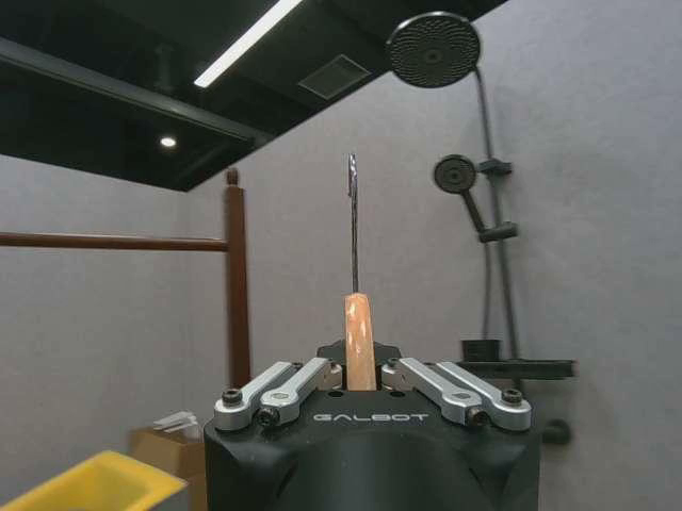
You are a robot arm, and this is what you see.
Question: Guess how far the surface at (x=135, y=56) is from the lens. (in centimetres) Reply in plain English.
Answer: The estimated depth of the surface at (x=135, y=56) from the camera is 397 centimetres.

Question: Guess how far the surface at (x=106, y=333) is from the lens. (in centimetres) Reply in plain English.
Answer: In this image, the depth of the surface at (x=106, y=333) is roughly 220 centimetres.

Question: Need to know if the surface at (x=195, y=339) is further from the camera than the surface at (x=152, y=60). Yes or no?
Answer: no

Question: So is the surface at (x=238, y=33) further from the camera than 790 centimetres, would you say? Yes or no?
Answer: no

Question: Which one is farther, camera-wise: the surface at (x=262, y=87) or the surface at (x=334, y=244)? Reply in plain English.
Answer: Of the surface at (x=262, y=87) and the surface at (x=334, y=244), the one with the larger depth is the surface at (x=262, y=87).

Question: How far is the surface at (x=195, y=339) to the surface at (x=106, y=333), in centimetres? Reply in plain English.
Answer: The actual distance between the surface at (x=195, y=339) and the surface at (x=106, y=333) is close to 48 centimetres.

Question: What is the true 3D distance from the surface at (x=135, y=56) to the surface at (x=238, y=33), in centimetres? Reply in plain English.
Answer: The distance of the surface at (x=135, y=56) from the surface at (x=238, y=33) is about 142 centimetres.

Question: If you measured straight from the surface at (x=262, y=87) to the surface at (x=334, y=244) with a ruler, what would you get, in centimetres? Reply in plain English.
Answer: The estimated distance from the surface at (x=334, y=244) to the surface at (x=262, y=87) is 327 centimetres.

